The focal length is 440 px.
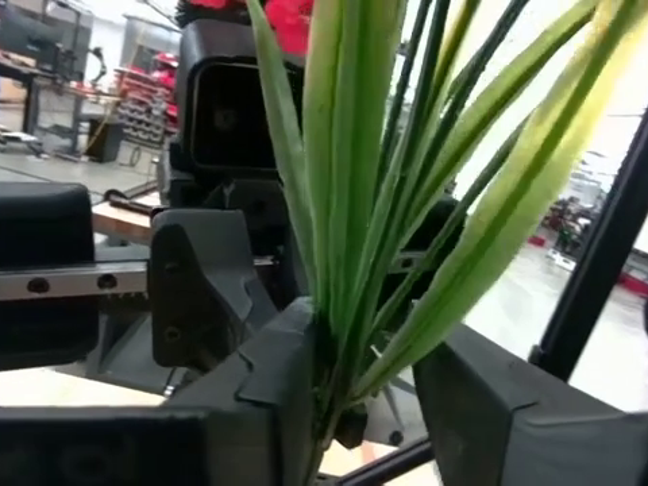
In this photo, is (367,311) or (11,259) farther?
(11,259)

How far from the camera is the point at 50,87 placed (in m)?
4.49

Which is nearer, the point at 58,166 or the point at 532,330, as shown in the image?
the point at 532,330

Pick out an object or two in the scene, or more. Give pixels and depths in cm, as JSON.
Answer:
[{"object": "stems", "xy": [328, 371], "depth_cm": 9.9}]

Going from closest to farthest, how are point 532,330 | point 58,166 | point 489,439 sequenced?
point 489,439, point 532,330, point 58,166

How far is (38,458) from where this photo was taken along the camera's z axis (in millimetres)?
35

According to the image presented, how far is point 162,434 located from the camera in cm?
3.4

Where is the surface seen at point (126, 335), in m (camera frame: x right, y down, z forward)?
(-0.929, 0.435, 2.053)

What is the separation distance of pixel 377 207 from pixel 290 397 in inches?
1.66

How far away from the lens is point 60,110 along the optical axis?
4.56 metres

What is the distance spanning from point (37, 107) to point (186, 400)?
217.06 inches

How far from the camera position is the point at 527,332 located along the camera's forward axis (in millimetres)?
3840

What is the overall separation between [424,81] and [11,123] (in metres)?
5.61

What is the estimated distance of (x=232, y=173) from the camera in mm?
189

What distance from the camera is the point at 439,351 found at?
8.5 centimetres

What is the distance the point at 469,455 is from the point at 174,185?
15.3 cm

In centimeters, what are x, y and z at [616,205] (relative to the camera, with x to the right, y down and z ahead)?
(29.5, -3.7, 43.4)

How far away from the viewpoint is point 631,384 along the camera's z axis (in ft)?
11.17
